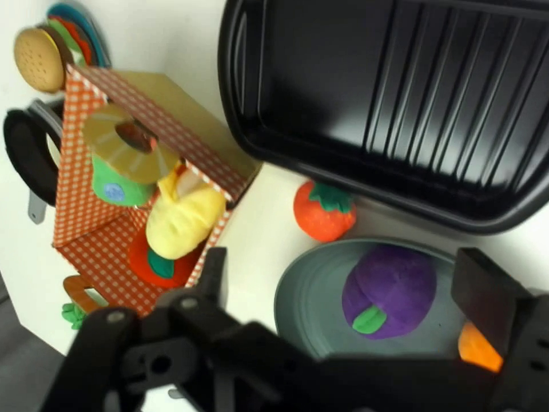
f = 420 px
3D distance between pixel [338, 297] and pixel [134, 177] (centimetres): 24
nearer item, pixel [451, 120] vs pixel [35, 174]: pixel [451, 120]
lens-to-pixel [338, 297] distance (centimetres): 43
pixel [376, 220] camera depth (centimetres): 37
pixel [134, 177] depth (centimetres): 30
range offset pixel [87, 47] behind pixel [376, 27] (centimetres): 14
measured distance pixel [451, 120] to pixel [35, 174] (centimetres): 46
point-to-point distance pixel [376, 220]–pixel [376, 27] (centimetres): 16
